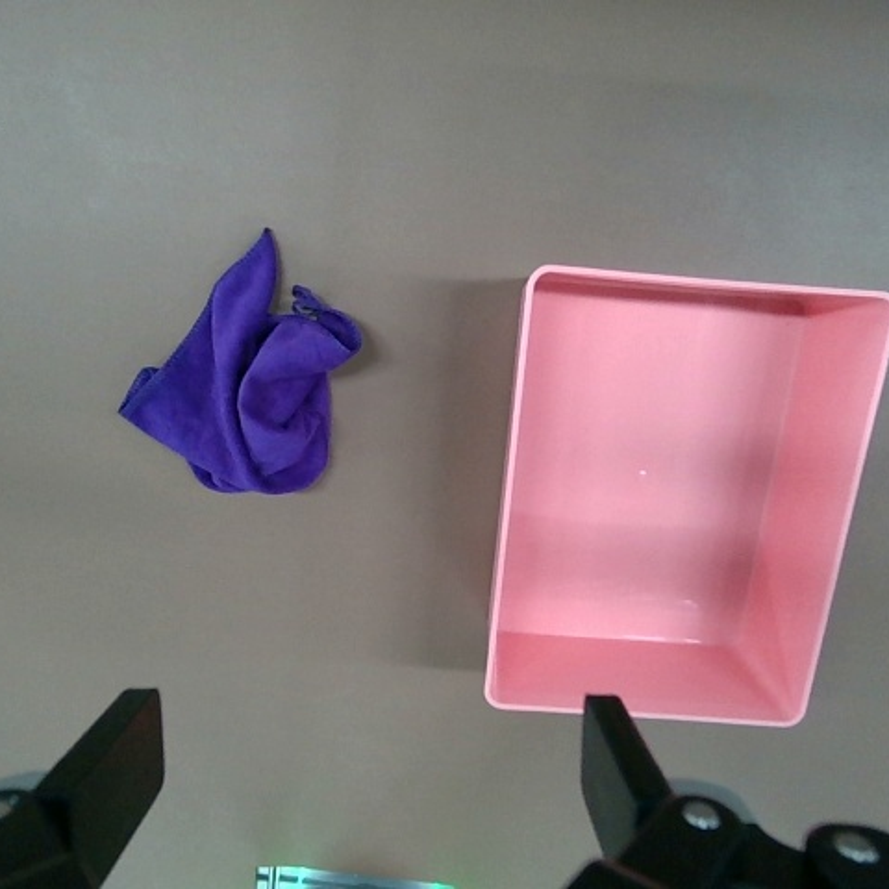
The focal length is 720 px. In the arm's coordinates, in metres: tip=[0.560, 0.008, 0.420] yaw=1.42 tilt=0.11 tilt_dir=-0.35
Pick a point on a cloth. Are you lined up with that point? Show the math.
Cloth: at (252, 388)
Going straight down, the gripper lands at: (419, 402)
Error right in the picture ≈ -0.122 m
Error up in the picture ≈ 0.021 m
Picture right, in the arm's axes = (cos(yaw), sin(yaw)) = (cos(1.42), sin(1.42)) = (0.150, 0.989)
Picture up, in the arm's axes = (-sin(yaw), cos(yaw)) = (-0.989, 0.150)
Move = error right × picture right + error up × picture up = -0.122 × (0.150, 0.989) + 0.021 × (-0.989, 0.150) = (-0.039, -0.118) m
Goal = tip + move = (0.560, 0.008) + (-0.039, -0.118) = (0.521, -0.110) m
Distance to move = √((-0.039)² + (-0.118)²) = 0.124 m
Lined up (within 0.02 m)? 0.124 ≥ 0.02, so no
